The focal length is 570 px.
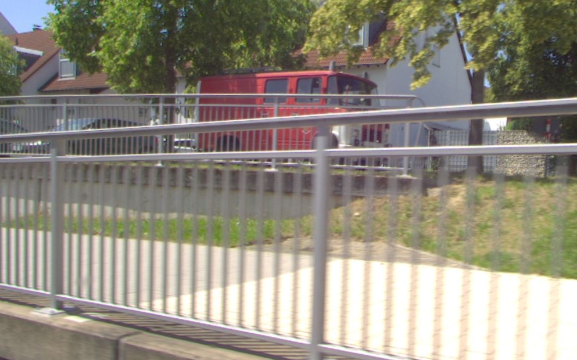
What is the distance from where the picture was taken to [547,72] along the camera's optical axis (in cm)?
1900

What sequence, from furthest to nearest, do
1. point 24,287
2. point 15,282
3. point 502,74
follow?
point 502,74 → point 15,282 → point 24,287

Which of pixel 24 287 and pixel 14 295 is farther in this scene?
pixel 14 295

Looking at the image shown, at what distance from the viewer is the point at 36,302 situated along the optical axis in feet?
16.4

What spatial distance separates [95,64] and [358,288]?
1427 centimetres

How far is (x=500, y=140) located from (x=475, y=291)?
2237cm

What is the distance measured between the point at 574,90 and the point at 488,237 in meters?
13.5

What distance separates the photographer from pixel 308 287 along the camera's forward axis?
535 centimetres

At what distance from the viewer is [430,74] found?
921 cm

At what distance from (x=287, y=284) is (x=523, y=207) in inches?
157

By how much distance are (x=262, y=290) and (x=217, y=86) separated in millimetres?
10309

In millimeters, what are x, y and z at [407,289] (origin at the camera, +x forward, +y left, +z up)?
(5194, -1115, -980)

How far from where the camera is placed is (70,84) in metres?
51.3

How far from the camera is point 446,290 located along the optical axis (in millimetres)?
5110

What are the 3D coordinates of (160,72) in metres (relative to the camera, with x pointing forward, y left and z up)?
(15.39, 3.20, 2.64)

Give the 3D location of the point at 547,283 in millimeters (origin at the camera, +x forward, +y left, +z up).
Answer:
(5236, -2526, -965)

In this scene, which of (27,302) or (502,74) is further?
(502,74)

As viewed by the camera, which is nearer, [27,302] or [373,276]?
[27,302]

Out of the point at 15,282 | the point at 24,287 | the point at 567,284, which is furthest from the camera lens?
the point at 15,282

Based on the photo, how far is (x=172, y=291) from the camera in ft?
17.6

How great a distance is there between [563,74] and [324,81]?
1049 cm

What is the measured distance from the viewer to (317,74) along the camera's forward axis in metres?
13.0

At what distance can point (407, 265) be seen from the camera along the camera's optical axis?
6514mm
